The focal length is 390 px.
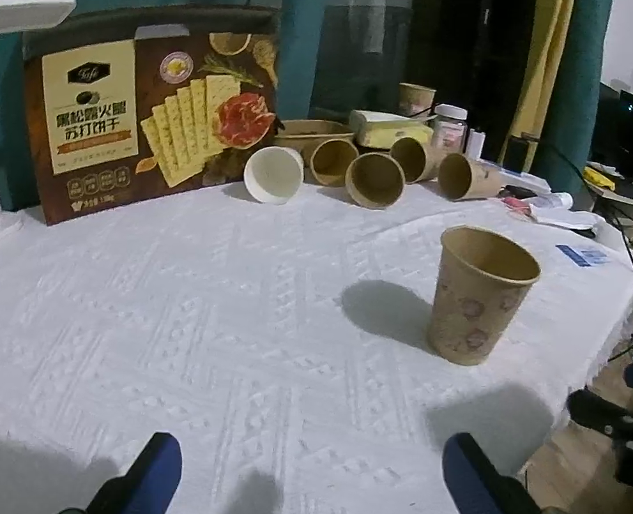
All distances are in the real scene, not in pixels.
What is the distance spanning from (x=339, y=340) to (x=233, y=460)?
0.380 ft

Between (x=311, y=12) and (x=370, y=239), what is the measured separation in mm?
380

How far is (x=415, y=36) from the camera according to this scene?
42.83 inches

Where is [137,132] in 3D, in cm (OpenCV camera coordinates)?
(-20.3, -15.2, 40.8)

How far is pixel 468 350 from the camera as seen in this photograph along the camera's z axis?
24.7cm

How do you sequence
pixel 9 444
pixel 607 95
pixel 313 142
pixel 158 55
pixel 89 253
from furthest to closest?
pixel 607 95 → pixel 313 142 → pixel 158 55 → pixel 89 253 → pixel 9 444

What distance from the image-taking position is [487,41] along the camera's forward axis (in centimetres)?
97.8

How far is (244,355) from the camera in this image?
0.795 feet

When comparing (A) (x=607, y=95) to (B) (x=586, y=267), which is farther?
(A) (x=607, y=95)

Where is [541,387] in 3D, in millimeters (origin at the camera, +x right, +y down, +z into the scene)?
(168, 89, 245)

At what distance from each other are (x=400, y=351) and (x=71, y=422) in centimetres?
21.9

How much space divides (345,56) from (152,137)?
814mm

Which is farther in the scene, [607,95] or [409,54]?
[607,95]

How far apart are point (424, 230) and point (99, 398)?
0.37 meters

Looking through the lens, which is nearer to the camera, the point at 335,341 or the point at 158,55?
the point at 335,341

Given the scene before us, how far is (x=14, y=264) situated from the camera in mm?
310

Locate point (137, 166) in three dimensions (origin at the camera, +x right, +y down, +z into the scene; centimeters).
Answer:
(-21.0, -11.5, 42.7)

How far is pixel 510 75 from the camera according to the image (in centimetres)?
94.5

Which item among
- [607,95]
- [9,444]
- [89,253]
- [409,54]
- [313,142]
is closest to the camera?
[9,444]

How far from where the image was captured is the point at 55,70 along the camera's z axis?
316 mm

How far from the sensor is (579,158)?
3.015ft

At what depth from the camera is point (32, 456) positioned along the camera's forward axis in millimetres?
153

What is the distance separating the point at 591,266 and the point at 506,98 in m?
0.74
